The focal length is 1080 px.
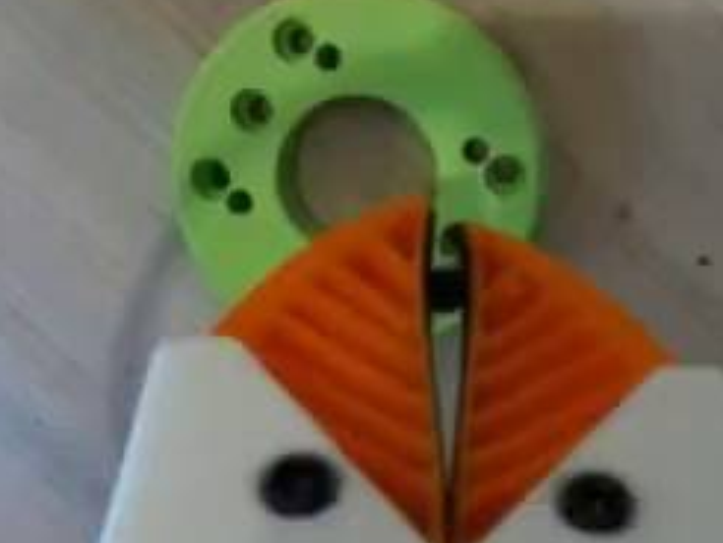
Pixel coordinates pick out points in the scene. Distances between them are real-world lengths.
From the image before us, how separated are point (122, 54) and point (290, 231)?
6.4 centimetres

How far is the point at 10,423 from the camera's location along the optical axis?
11.49 inches

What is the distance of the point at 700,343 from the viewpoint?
0.269 m

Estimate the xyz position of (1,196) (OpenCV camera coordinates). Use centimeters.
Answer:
(-9.2, -1.9, 28.1)

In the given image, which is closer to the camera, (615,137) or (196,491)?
(196,491)

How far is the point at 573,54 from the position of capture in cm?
25.9

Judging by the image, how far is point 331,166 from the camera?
0.875 ft

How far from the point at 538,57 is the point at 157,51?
0.094 metres

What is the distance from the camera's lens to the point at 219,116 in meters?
0.253

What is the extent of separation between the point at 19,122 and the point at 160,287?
5.5 cm

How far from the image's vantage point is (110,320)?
11.17 inches

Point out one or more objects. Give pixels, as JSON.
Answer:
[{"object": "small dark screw", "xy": [444, 275]}]

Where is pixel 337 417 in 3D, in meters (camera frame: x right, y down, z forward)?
(-0.003, 0.021, 0.160)

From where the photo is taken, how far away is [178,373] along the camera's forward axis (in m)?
0.163

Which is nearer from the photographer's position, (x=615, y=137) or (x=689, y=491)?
(x=689, y=491)

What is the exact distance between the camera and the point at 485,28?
0.854ft

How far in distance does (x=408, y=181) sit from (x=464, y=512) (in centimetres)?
13.2

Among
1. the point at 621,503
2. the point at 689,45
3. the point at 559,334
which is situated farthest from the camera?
the point at 689,45
